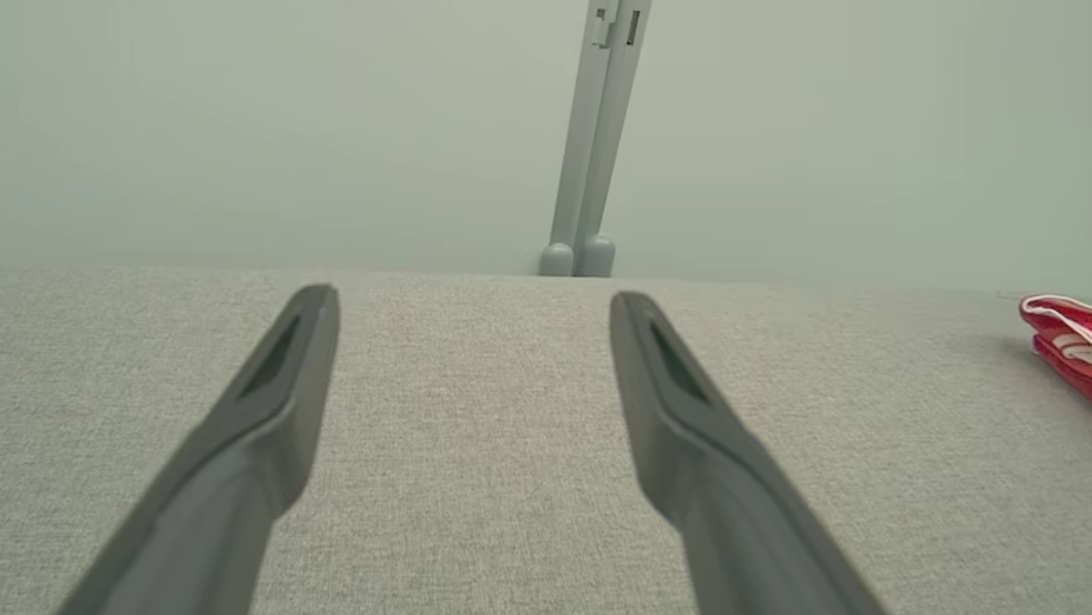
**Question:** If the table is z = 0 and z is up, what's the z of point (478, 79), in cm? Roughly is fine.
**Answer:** 5cm

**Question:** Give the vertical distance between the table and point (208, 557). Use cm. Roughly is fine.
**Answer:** 16cm

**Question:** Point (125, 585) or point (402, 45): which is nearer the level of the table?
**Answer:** point (402, 45)

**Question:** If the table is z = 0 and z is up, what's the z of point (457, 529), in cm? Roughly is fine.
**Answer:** 0cm

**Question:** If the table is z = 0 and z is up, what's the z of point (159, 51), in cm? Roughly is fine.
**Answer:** 7cm

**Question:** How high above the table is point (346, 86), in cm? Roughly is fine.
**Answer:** 4cm

